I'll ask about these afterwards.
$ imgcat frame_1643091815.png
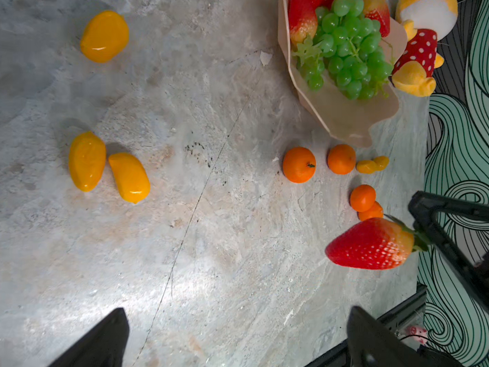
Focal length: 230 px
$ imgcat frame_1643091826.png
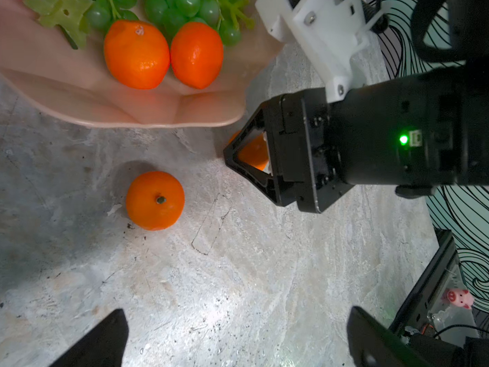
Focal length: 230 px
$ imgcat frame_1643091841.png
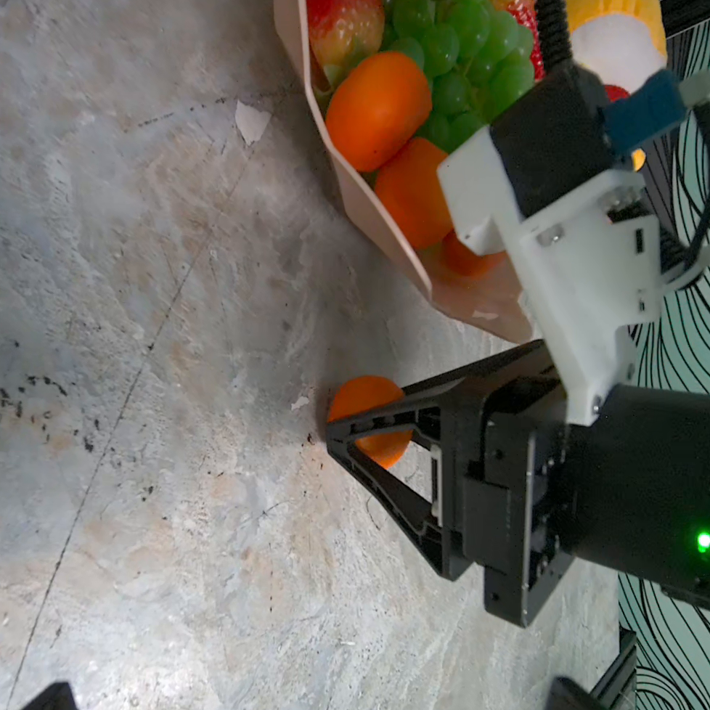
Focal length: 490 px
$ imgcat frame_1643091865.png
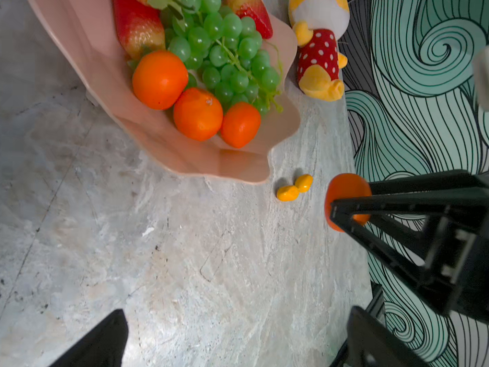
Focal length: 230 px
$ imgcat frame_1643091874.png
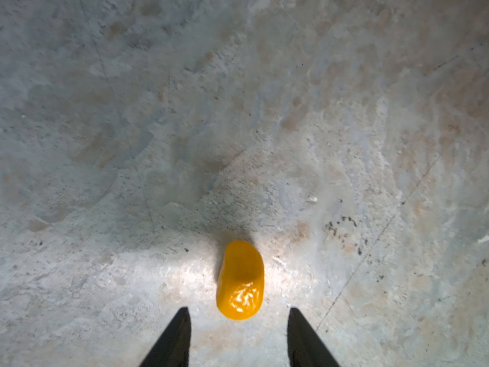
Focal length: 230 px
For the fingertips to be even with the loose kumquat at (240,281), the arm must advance nineteen millimetres.
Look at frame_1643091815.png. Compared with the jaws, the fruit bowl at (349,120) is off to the right.
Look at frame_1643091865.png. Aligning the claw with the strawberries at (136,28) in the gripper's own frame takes seventy-three millimetres left and one hundred nine millimetres up.
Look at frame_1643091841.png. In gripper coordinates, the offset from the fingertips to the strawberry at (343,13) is fifteen millimetres right, one hundred thirty-six millimetres up and one hundred seventy-eight millimetres forward.
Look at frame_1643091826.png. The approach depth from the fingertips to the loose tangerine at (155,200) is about eighty-one millimetres.
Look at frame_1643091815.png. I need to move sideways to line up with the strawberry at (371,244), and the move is one hundred millimetres right.
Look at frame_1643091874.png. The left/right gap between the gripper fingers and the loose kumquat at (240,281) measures two millimetres right.
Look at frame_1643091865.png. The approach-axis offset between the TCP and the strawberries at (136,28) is one hundred forty-two millimetres.
